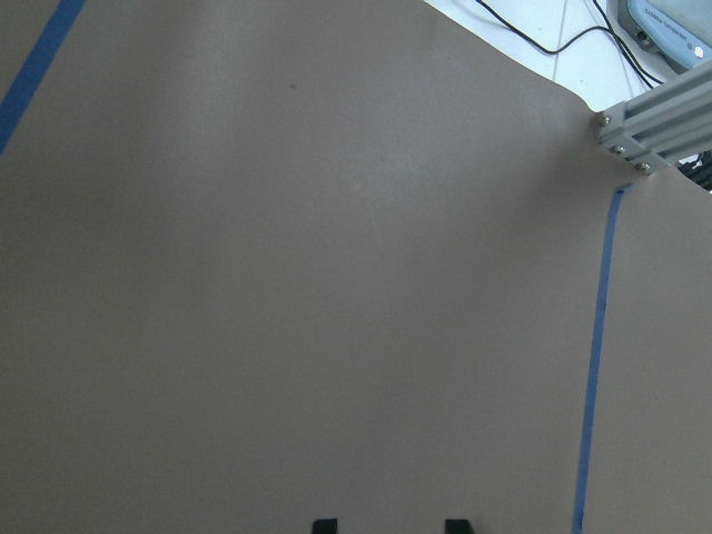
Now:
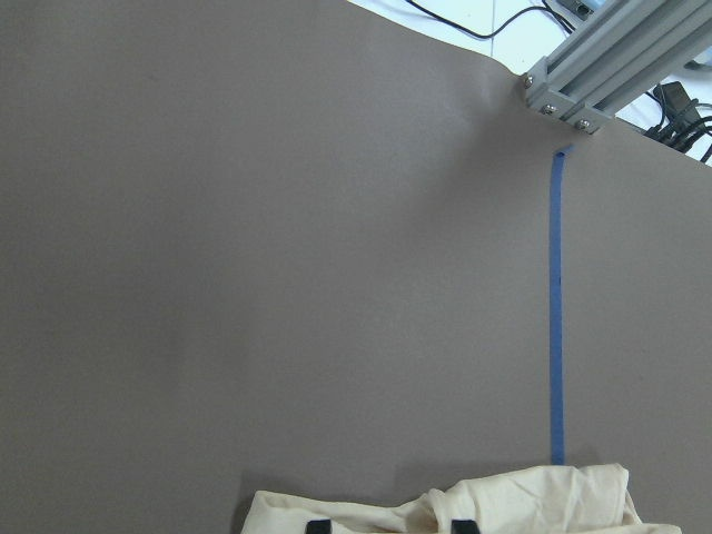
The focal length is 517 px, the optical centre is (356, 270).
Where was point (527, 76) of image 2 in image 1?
[604, 115]
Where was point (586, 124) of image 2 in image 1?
[647, 166]
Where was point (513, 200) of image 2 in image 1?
[576, 231]
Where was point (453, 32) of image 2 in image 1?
[525, 46]
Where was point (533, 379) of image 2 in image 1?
[574, 393]
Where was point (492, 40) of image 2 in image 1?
[557, 57]
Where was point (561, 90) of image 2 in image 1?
[634, 136]
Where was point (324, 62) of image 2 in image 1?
[433, 83]
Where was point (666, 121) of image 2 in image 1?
[700, 162]
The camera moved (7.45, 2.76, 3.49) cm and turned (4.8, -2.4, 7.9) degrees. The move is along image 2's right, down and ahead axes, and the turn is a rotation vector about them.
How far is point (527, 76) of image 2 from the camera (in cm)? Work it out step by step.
Match in image 1: (604, 115)
Lens distortion: small
With the camera's turn undone = (604, 115) rotated by (-4.8, 2.4, -7.9) degrees = (604, 125)
Shift in x = 604 − 527 = 77 px
Pixels from centre = 604 − 356 = 248 px
Depth = (focal length × move right − pixels from centre × move ahead) ÷ shift = (517 × 7.45 − 248 × 3.49) ÷ 77 = (3851.65 − 865.52) ÷ 77 = 2986.13 ÷ 77 = 38.8 cm
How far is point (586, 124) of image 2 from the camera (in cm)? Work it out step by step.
Match in image 1: (647, 166)
Lens distortion: small
With the camera's turn undone = (647, 166) rotated by (-4.8, 2.4, -7.9) degrees = (657, 168)
Shift in x = 657 − 586 = 71 px
Pixels from centre = 657 − 356 = 301 px
Depth = (focal length × move right − pixels from centre × move ahead) ÷ shift = (517 × 7.45 − 301 × 3.49) ÷ 71 = (3851.65 − 1050.49) ÷ 71 = 2801.16 ÷ 71 = 39.5 cm
